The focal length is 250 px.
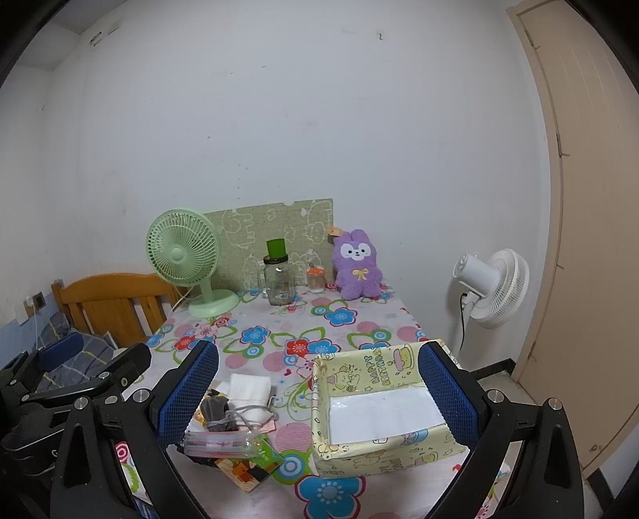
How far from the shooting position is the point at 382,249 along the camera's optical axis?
0.82 metres

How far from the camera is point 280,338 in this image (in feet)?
1.81

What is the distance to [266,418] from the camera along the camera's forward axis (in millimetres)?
312

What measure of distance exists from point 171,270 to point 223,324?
0.20 meters

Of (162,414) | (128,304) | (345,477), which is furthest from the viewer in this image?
(128,304)

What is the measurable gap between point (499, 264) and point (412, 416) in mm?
660

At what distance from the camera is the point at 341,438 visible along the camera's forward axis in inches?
11.11

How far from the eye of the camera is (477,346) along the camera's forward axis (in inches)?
39.55

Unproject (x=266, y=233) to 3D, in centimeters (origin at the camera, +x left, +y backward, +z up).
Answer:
(16.5, -78.5, 13.2)

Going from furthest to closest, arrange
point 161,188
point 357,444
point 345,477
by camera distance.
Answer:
point 161,188, point 345,477, point 357,444

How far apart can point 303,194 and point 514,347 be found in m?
1.39

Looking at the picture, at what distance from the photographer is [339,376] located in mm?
338

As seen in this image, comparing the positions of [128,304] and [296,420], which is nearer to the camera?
[296,420]

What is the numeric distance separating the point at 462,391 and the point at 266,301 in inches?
27.67

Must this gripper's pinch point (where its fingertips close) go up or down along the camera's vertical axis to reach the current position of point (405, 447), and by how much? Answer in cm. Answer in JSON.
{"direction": "down", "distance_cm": 14.2}

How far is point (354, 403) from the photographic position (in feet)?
1.11

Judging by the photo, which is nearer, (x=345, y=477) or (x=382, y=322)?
(x=345, y=477)

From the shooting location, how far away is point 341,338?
531 mm

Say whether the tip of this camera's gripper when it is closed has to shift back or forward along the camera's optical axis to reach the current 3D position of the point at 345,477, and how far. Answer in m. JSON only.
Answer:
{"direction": "forward", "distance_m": 0.086}

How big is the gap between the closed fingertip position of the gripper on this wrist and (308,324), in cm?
47.8

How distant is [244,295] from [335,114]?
666 millimetres

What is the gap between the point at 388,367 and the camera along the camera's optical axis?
0.34 m

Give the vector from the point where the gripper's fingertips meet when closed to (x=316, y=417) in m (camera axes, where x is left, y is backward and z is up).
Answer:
(0.002, -0.101, -0.116)

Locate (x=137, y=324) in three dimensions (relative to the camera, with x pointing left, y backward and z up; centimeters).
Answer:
(78.7, -84.9, -22.2)

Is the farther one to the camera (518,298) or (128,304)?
(128,304)

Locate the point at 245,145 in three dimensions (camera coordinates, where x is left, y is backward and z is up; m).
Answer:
(0.230, -0.684, 0.409)

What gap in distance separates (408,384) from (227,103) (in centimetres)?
90.2
